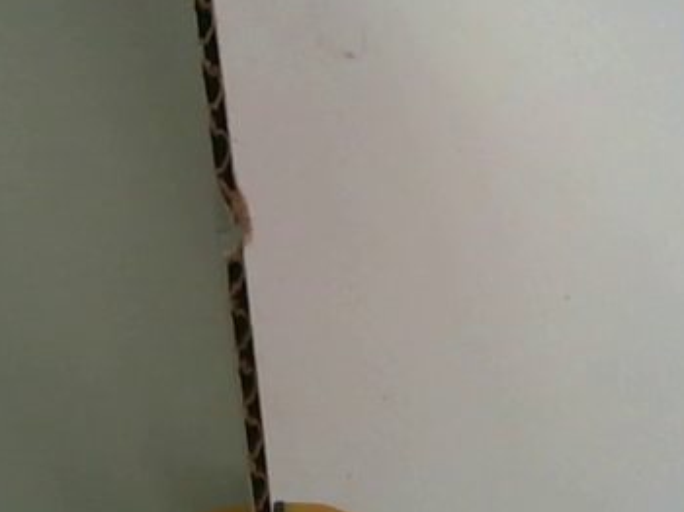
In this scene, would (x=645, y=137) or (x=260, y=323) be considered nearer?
(x=260, y=323)

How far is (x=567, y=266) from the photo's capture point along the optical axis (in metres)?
0.28

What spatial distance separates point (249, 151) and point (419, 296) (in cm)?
7.1

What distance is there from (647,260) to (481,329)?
0.09m

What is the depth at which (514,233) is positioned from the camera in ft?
0.89

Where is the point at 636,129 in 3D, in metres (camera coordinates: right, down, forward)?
(0.116, -0.050, 0.313)

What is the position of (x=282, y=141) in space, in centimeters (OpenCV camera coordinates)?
(-1.9, -3.6, 23.7)

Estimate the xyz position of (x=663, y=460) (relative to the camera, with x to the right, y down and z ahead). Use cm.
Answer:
(11.5, 7.3, 28.2)

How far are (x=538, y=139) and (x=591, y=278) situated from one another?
54 mm

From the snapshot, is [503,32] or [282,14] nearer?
[282,14]

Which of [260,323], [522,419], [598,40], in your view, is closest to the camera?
[260,323]

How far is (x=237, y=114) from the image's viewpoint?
9.12 inches

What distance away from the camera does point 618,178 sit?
11.91 inches

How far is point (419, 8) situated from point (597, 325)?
0.426ft

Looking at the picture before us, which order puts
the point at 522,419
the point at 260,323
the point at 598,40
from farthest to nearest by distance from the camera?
the point at 598,40
the point at 522,419
the point at 260,323

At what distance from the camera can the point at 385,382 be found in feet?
0.77

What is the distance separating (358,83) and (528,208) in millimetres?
76

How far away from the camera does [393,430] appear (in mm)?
234

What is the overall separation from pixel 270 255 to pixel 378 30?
3.62 inches

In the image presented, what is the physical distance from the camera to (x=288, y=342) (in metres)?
0.22

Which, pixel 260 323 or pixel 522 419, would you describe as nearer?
pixel 260 323

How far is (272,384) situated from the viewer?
21.8 cm

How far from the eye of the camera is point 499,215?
0.27 meters
